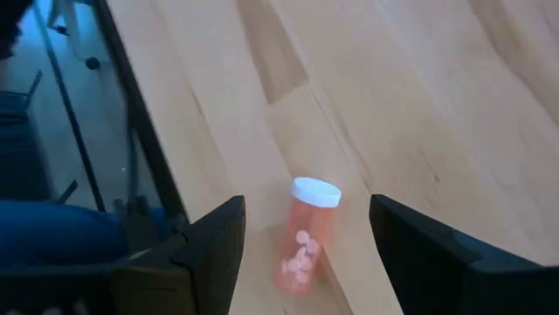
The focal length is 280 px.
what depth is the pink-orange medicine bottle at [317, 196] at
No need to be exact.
Around 14 centimeters.
